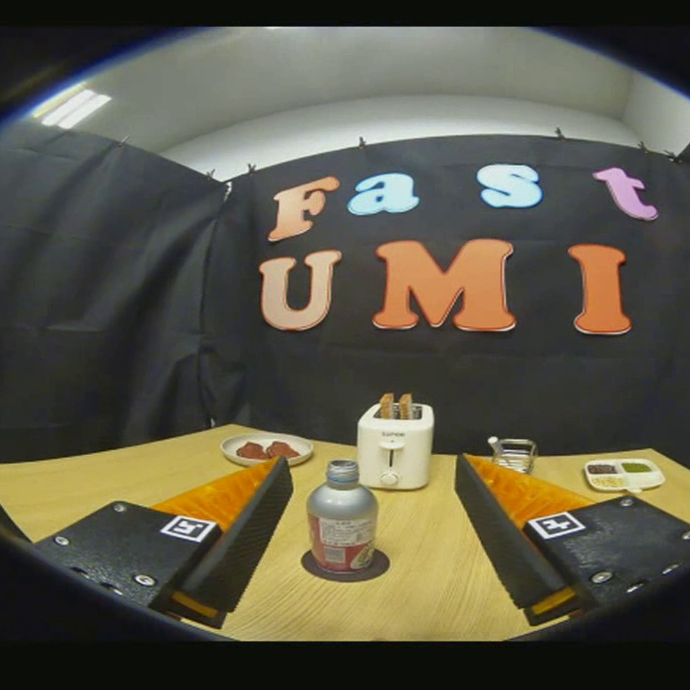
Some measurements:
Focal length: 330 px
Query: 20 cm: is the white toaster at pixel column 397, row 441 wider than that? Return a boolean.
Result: false
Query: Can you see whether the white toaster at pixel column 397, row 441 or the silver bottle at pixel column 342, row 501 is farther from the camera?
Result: the white toaster
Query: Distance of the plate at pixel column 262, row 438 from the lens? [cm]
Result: 81.4 cm
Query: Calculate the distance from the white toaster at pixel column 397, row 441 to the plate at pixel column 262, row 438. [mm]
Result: 458 mm
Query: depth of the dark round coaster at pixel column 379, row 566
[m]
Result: 0.299 m
